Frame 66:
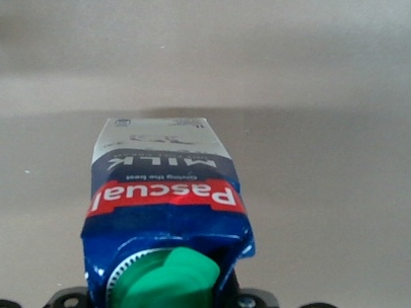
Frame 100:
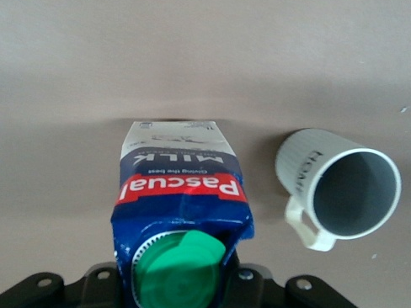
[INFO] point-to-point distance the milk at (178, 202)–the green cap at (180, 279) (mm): 26
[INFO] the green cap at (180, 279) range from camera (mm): 116
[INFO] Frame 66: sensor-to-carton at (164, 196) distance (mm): 132
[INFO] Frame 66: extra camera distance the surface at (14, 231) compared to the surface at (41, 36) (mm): 56
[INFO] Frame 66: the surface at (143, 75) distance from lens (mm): 351
